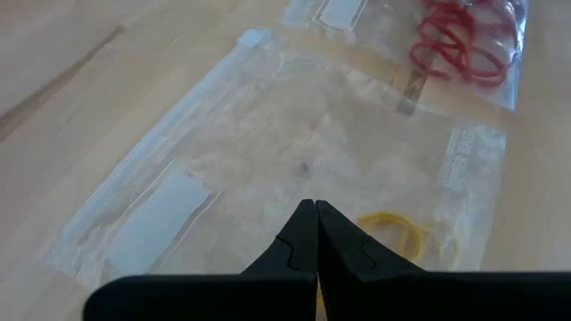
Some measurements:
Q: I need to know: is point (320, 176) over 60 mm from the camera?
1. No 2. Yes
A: 2.
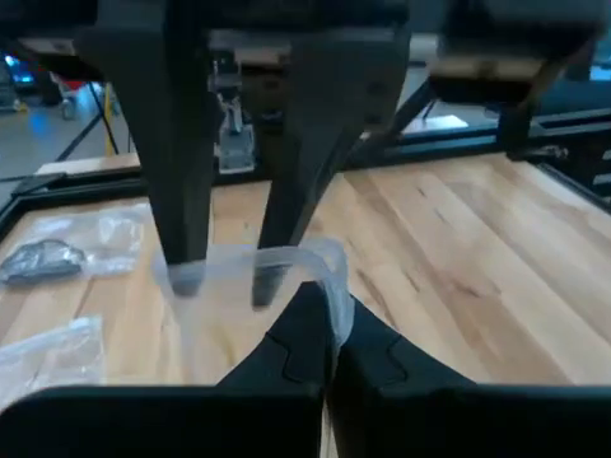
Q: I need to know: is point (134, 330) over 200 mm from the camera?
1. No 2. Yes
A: 2.
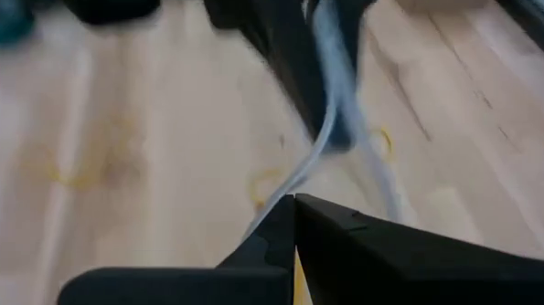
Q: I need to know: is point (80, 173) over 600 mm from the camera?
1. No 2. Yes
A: 1.
